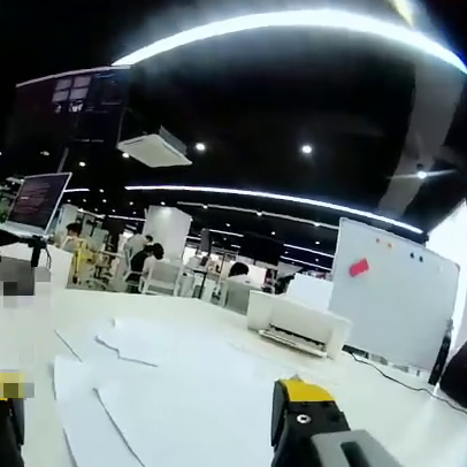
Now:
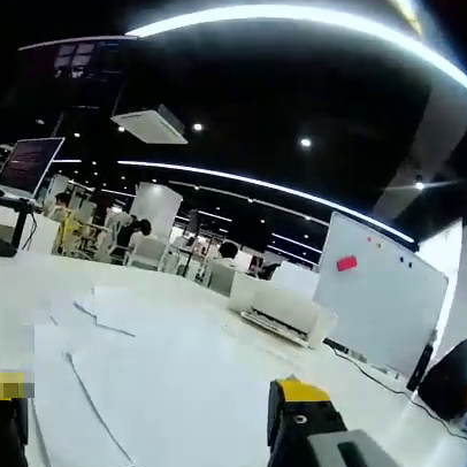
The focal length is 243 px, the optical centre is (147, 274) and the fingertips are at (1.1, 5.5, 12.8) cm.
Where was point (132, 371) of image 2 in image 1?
[157, 400]
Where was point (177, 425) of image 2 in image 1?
[202, 448]
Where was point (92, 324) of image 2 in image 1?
[115, 358]
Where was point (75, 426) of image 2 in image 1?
[107, 455]
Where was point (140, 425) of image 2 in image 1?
[167, 450]
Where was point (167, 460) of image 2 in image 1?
out of view
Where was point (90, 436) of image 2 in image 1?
[121, 464]
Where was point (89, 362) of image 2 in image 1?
[115, 396]
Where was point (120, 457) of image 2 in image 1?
out of view
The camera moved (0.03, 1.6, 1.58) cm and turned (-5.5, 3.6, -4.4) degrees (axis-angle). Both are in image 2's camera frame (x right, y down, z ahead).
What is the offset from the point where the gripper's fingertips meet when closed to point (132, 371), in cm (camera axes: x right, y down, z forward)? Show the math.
Match in image 1: (157, 400)
Lens distortion: too large to triangulate
Estimated depth ≈ 27.1 cm
Right of the camera ≈ -1.7 cm
Down from the camera ≈ 11.5 cm
From the fingertips = (right, down, depth) − fingertips = (-1.7, 11.5, 27.1) − (1.1, 5.5, 12.8) = (-2.8, 6.0, 14.3) cm
Is that point where the fingertips would close? no
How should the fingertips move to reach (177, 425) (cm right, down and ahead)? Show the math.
Match in image 1: (202, 448)
Lens distortion: too large to triangulate
Estimated depth ≈ 19.6 cm
Right of the camera ≈ 2.8 cm
Down from the camera ≈ 14.3 cm
From the fingertips = (right, down, depth) − fingertips = (2.8, 14.3, 19.6) − (1.1, 5.5, 12.8) = (1.7, 8.8, 6.8) cm
Is that point where the fingertips would close? no
